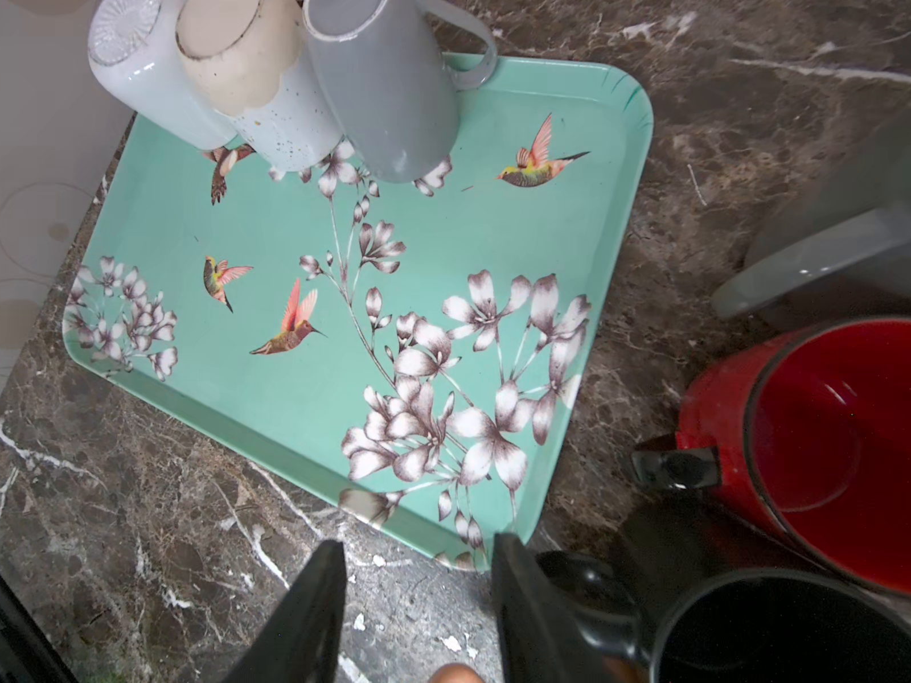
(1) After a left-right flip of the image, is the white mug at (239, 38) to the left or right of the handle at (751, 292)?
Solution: Right.
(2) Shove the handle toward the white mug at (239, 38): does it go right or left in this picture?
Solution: Left.
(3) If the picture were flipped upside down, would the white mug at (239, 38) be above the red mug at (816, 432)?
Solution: No.
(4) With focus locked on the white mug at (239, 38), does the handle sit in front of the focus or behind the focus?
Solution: In front of the focus.
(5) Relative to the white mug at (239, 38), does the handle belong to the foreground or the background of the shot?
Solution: The foreground.
